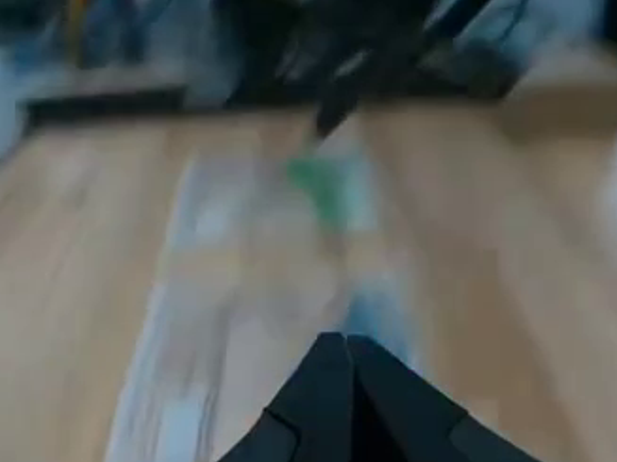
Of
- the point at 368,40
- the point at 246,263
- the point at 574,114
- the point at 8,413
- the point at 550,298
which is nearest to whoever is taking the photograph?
the point at 8,413

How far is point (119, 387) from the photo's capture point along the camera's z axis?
32.0 cm

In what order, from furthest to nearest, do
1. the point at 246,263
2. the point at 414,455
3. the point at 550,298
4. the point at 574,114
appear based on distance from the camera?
the point at 574,114 > the point at 246,263 > the point at 550,298 > the point at 414,455

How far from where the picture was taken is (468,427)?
0.071 m

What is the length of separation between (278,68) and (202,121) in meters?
0.097

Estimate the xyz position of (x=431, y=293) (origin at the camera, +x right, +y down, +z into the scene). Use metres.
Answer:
(0.074, 0.038, 0.374)

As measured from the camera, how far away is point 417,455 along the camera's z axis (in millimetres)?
64

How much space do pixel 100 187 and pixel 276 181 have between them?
155mm

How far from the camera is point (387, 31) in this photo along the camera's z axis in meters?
0.382

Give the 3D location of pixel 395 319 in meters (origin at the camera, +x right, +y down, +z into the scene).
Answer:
(0.050, 0.052, 0.353)

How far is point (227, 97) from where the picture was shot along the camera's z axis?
0.659 metres

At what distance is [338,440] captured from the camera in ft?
0.219

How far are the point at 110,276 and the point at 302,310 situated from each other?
0.139 m

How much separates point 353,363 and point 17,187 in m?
0.526

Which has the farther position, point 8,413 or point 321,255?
point 321,255

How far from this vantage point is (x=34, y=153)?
602mm

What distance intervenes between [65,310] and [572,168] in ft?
1.296

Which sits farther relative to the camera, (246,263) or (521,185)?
(521,185)

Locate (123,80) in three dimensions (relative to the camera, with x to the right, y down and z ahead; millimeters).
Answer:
(-218, -177, 721)

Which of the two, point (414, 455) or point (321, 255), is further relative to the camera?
point (321, 255)

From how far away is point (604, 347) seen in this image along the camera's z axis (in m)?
0.322

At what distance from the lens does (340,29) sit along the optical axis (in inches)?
15.30

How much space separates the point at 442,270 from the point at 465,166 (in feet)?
0.491
